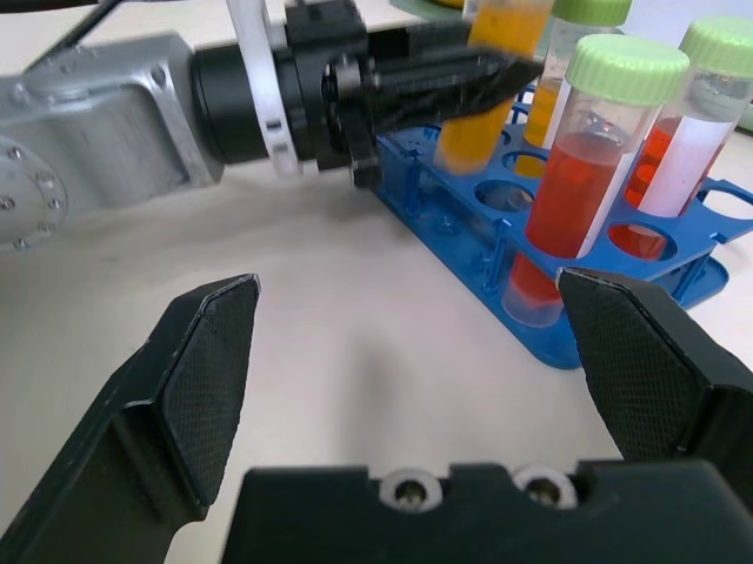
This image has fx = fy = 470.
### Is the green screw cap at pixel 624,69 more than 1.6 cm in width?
yep

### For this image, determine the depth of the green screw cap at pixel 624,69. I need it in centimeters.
around 13.6 cm

